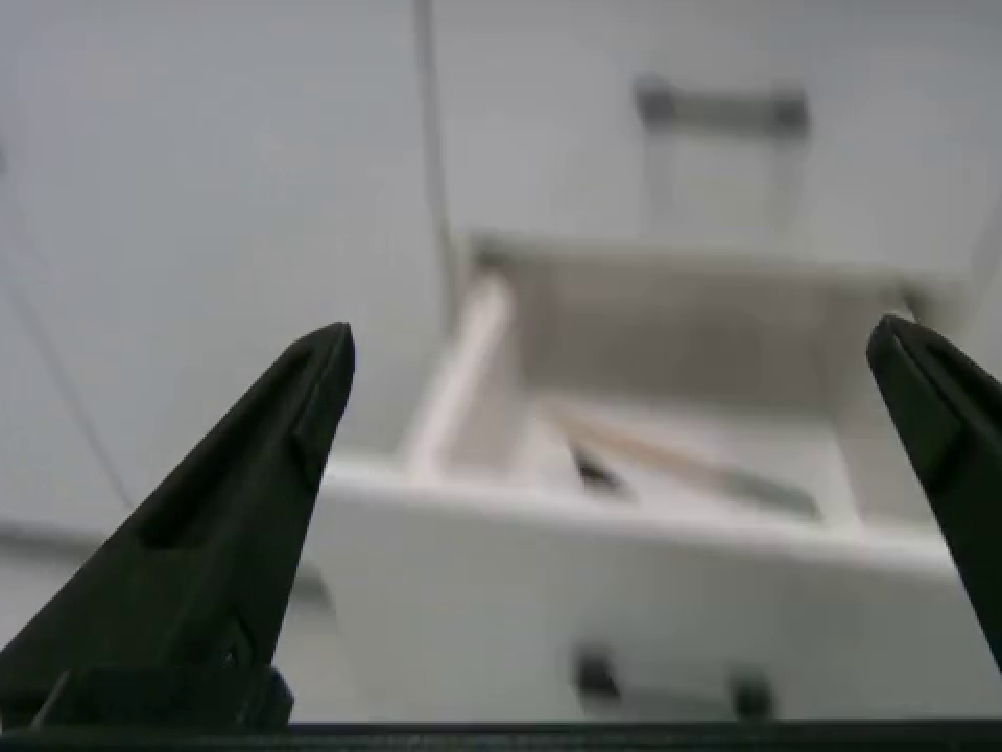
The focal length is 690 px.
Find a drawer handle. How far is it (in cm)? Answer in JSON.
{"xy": [729, 113], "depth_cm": 42.6}
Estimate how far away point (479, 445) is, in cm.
47.9
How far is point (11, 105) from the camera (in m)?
0.483
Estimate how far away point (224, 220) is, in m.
0.512
